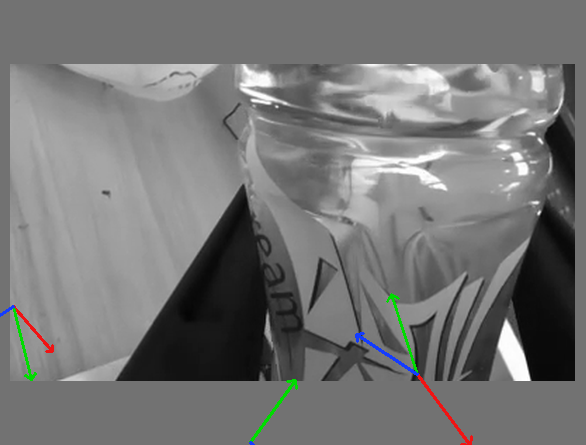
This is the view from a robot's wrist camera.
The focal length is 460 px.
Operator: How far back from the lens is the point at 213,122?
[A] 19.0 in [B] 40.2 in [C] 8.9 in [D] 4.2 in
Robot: [A]
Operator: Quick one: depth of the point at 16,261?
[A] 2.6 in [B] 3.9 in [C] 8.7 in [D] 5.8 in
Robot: [C]
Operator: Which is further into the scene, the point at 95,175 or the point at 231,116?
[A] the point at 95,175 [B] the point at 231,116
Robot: [B]
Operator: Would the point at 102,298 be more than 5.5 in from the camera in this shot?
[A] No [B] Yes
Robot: [B]
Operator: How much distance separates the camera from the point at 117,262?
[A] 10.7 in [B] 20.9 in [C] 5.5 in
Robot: [A]
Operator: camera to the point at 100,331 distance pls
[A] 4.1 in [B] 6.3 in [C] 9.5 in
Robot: [C]
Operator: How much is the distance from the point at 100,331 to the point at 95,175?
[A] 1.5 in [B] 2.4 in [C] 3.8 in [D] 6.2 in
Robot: [C]
